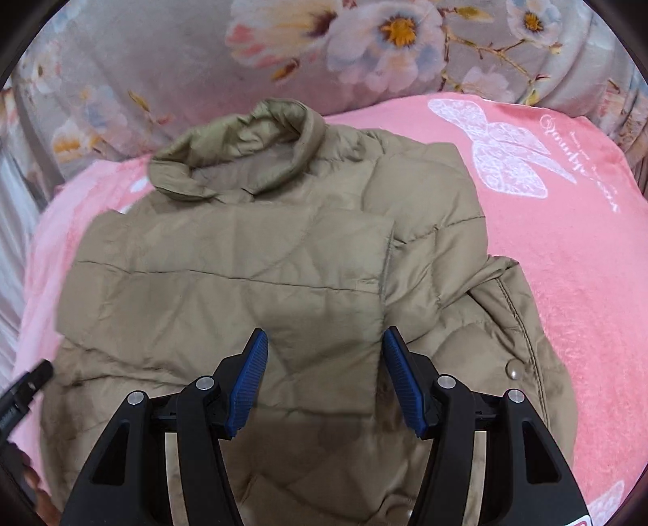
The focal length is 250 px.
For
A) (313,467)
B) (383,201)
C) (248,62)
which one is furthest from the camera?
(248,62)

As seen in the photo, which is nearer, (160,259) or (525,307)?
(525,307)

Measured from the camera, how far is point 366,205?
0.177 meters

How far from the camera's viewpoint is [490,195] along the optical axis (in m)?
0.214

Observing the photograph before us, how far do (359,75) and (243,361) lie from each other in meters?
0.440

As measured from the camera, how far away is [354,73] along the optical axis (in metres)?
0.317

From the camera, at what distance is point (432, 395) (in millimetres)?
70

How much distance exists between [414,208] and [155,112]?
1.650 feet

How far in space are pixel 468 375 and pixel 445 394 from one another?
5.5 centimetres

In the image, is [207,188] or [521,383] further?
[207,188]

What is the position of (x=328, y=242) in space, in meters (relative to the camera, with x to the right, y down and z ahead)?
(0.002, -0.016, 0.143)

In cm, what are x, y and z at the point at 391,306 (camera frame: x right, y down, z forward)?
(3.7, 1.9, 13.7)

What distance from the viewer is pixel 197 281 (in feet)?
0.478

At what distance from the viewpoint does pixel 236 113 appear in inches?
14.64

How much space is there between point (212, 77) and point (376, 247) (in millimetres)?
400

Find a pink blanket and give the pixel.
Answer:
[567,251]

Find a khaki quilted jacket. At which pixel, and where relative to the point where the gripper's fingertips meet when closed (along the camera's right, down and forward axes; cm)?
[251,259], offset (-4.6, -4.4, 1.8)

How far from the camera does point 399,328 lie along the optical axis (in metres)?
0.129

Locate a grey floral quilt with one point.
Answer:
[365,45]

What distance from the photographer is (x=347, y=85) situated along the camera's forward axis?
341 millimetres
